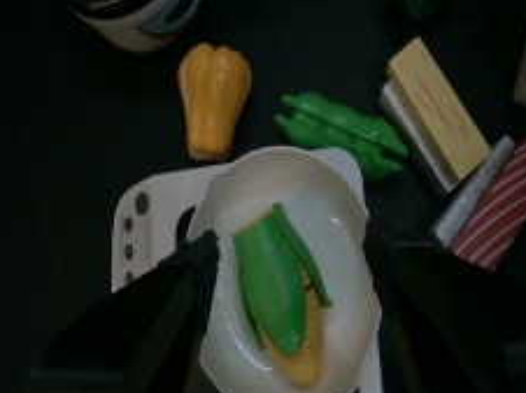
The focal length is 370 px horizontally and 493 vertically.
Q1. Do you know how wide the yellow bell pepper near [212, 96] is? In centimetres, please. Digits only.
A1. 4.4

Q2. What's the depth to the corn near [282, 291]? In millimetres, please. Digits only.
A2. 223

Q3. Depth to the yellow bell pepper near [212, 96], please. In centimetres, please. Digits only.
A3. 26.0

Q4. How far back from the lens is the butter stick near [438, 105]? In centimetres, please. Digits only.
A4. 24.1

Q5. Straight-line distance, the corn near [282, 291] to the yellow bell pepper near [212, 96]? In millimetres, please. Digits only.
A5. 115

